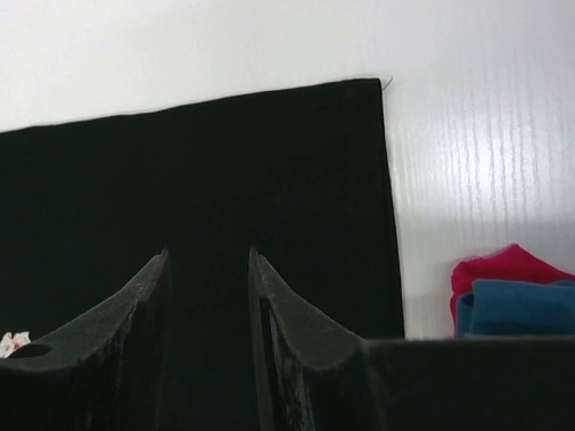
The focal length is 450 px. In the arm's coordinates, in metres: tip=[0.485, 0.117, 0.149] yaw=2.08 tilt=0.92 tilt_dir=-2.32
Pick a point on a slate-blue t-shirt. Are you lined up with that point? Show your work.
Slate-blue t-shirt: pixel (532, 308)
Where the gripper would land if lowered straight down: (295, 235)
Error right in the image ≈ 0.110 m
Error up in the image ≈ -0.023 m
Image right, in the arm's axes = (cos(yaw), sin(yaw)) = (cos(2.08), sin(2.08)) = (-0.487, 0.873)
Image up, in the arm's axes = (-sin(yaw), cos(yaw)) = (-0.873, -0.487)
Move = error right × image right + error up × image up = 0.110 × (-0.487, 0.873) + (-0.023) × (-0.873, -0.487) = (-0.033, 0.107) m
Goal = tip + move = (0.485, 0.117) + (-0.033, 0.107) = (0.452, 0.224) m
Distance to move = √((-0.033)² + 0.107²) = 0.112 m
Lined up (within 0.02 m)? 0.112 ≥ 0.02, so no
